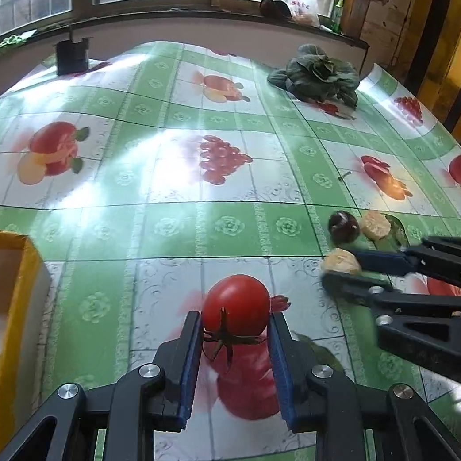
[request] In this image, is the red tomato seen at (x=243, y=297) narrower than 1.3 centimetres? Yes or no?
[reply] no
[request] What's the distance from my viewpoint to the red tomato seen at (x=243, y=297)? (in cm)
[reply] 11.2 centimetres
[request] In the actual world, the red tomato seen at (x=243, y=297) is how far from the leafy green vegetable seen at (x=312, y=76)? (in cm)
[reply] 46.8 centimetres
